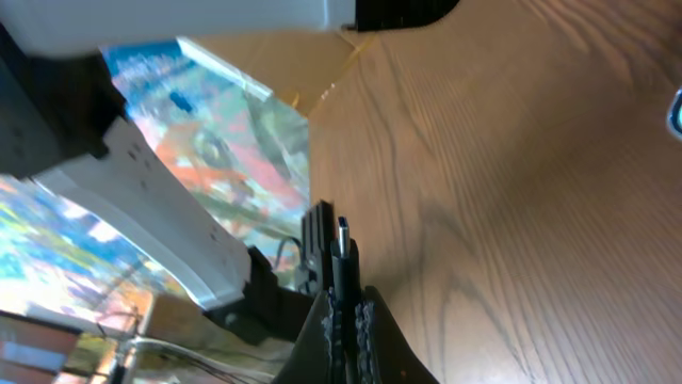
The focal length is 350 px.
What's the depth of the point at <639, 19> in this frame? 0.300 meters, roughly.
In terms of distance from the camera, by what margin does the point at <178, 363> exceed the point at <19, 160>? It's 1.184 meters farther away.
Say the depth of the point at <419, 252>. It's 0.395 meters away.
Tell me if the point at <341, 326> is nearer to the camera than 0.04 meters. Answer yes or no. no
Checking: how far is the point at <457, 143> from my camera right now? 0.417 meters.
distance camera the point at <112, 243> It's roughly 1.287 meters from the lens.
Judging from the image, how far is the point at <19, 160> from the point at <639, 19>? About 0.483 meters apart.
